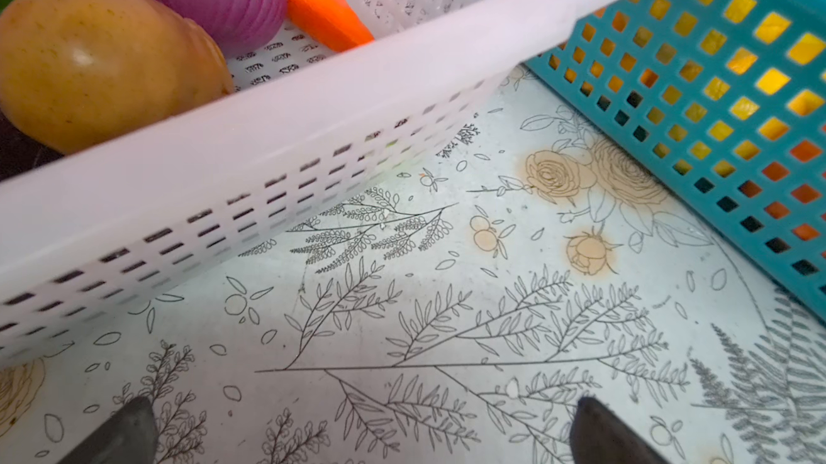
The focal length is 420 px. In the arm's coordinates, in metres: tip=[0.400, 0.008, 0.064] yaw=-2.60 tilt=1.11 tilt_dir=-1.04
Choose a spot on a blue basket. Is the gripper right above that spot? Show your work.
Blue basket: at (797, 105)
Spot straight below the gripper: (359, 449)
Gap right in the picture ≈ 0.144 m
Gap up in the picture ≈ 0.086 m
Picture right, in the arm's axes = (cos(yaw), sin(yaw)) = (cos(-2.60), sin(-2.60)) = (-0.857, -0.516)
Picture up, in the arm's axes = (-sin(yaw), cos(yaw)) = (0.516, -0.857)
Move = gap right × picture right + gap up × picture up = 0.144 × (-0.857, -0.516) + 0.086 × (0.516, -0.857) = (-0.079, -0.148) m
New position = tip + move = (0.400, 0.008) + (-0.079, -0.148) = (0.321, -0.140) m
Length of the move = √((-0.079)² + (-0.148)²) = 0.168 m
Lined up (within 0.02 m)? 0.168 ≥ 0.02, so no
